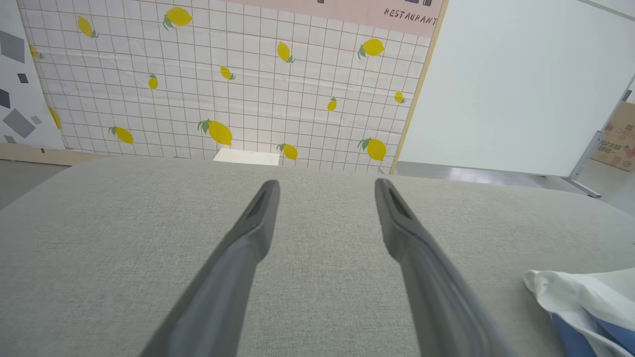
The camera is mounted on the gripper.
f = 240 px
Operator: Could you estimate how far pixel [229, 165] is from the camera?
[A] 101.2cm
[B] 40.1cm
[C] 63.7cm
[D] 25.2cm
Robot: B
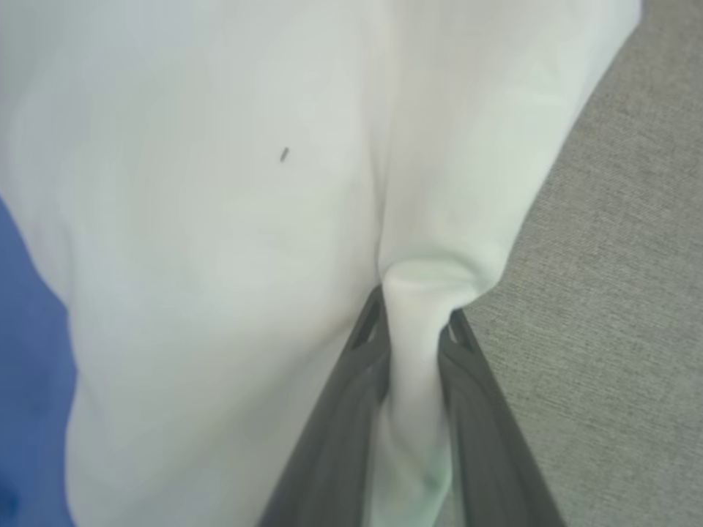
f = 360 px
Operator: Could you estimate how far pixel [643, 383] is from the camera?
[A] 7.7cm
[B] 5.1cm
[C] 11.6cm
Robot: C
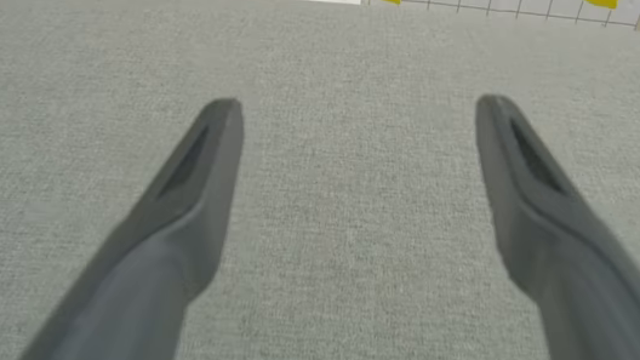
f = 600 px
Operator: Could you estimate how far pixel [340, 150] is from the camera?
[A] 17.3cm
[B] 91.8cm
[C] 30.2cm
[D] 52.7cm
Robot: C
